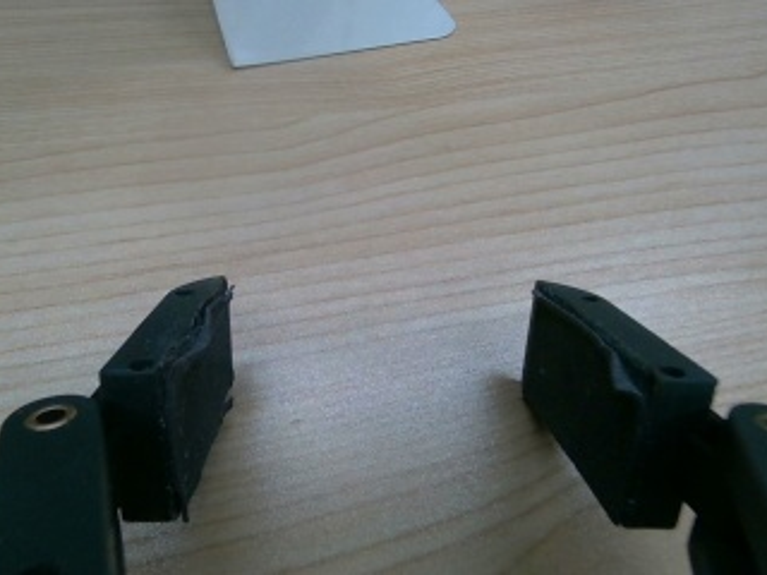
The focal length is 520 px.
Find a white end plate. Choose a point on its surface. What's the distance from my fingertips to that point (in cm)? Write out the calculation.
Where the fingertips would meet: at (376, 318), depth ≈ 11.2 cm
White end plate: at (276, 29), depth ≈ 18.5 cm
Ahead = object depth − fingertip depth = 18.5 − 11.2 = 7.3 cm
Right of the fingertips ≈ -2.8 cm
Down from the fingertips ≈ -9.9 cm
Distance = √(ahead² + right² + down²) = √(7.3² + (-2.8)² + (-9.9)²) = 12.6 cm
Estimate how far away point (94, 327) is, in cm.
11.5
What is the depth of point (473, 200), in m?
0.138
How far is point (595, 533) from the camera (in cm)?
9.2
